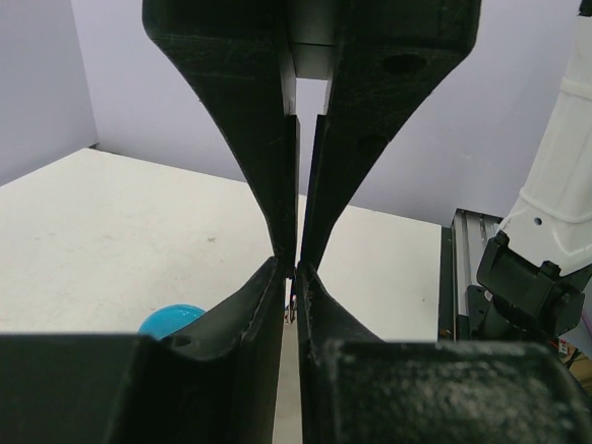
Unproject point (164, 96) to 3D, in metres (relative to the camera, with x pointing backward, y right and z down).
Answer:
(-0.756, -0.248, -0.237)

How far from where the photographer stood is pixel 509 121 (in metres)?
0.592

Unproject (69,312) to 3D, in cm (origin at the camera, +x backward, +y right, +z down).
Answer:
(-43.9, -24.8, 9.9)

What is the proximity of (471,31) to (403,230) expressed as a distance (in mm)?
589

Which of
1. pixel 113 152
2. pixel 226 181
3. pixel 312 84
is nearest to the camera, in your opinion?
pixel 312 84

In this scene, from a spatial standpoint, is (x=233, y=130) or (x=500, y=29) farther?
(x=500, y=29)

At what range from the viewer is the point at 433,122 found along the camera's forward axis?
2.055 feet

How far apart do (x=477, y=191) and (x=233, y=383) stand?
2.220 feet

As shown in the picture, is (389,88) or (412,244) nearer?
(389,88)

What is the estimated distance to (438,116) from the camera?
2.032ft

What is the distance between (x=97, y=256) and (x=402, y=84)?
530 millimetres

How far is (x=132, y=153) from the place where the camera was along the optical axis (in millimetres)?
848

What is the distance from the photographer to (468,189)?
2.173 ft

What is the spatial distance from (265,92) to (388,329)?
0.410 meters

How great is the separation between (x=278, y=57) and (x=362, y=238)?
541 millimetres

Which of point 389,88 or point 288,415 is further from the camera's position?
point 288,415

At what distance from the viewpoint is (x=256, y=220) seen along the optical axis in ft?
2.050

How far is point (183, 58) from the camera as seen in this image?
0.076 metres

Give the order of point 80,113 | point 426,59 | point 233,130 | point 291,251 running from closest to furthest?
point 426,59 → point 233,130 → point 291,251 → point 80,113

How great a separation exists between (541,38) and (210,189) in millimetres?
545

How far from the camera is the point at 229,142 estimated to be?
10.6cm

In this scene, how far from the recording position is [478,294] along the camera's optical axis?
49.9 centimetres

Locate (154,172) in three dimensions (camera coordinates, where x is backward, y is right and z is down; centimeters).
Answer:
(-73.8, -26.0, -9.1)
